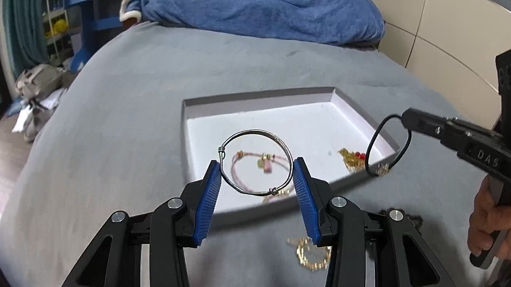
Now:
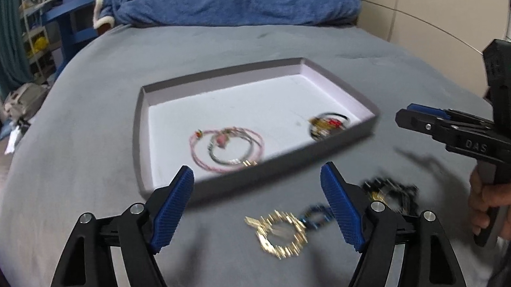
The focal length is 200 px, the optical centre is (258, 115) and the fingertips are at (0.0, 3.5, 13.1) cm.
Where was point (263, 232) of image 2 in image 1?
[301, 249]
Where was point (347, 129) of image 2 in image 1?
[372, 164]
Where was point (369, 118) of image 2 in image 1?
[390, 154]
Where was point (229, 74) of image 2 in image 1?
[268, 97]
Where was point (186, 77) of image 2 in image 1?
[227, 95]
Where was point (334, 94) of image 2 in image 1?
[361, 126]
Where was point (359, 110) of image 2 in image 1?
[382, 145]
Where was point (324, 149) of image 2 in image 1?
[352, 181]
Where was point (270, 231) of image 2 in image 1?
[307, 249]
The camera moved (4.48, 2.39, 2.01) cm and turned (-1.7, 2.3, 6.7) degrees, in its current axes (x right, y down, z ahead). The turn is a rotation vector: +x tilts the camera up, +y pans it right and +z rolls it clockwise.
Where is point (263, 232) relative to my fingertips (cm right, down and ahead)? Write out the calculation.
In image 1: (301, 249)
Lens distortion: too large to triangulate
Estimated depth ≈ 14.3 cm
Right of the camera ≈ 0.4 cm
Down from the camera ≈ 9.5 cm
From the fingertips = (right, down, depth) - fingertips = (0.4, 9.5, 14.3) - (0.0, 3.5, 13.1) = (0.4, 6.0, 1.2) cm
Would the fingertips close on that exact spot? no
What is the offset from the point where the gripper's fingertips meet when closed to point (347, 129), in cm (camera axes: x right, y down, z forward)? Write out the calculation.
In image 1: (372, 164)
Lens distortion: too large to triangulate
Estimated depth ≈ 20.2 cm
Right of the camera ≈ 9.7 cm
Down from the camera ≈ 1.5 cm
From the fingertips = (right, down, depth) - fingertips = (9.7, 1.5, 20.2) - (0.0, 3.5, 13.1) = (9.7, -2.0, 7.1) cm
Would the fingertips close on that exact spot? no
